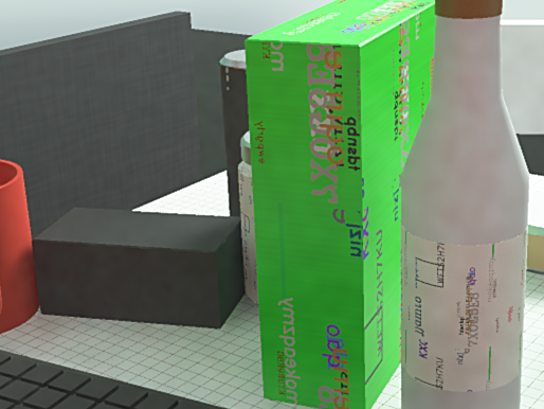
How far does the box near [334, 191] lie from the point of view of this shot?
49.8 centimeters
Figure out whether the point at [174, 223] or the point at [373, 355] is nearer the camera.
the point at [373, 355]
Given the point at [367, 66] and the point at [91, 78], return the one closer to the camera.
the point at [367, 66]
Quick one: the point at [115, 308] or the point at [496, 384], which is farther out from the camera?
the point at [115, 308]
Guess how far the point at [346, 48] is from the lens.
47.1 centimeters
